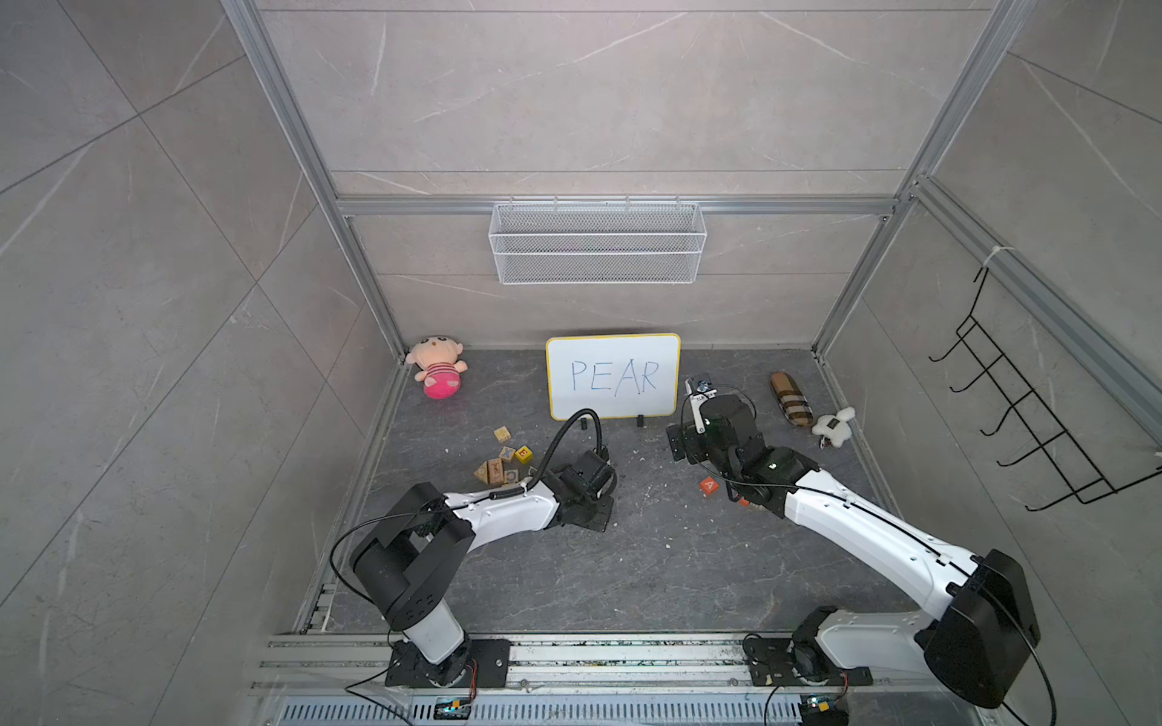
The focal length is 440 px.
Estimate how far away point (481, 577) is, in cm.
84.9
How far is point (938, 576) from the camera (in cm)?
42.9
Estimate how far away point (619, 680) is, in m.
0.743
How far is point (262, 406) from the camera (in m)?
0.758
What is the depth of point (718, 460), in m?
0.650
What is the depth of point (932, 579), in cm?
43.0
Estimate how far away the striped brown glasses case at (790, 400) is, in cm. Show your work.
Actual size ≈ 16.7 cm
Opposite edges: (774, 372), (807, 428)
Size in pixels = sqrt((807 - 774)^2 + (428 - 372)^2) = 65 px
Distance = focal length * actual size / size in pixels = 440 * 16.7 / 65 = 113.0 cm
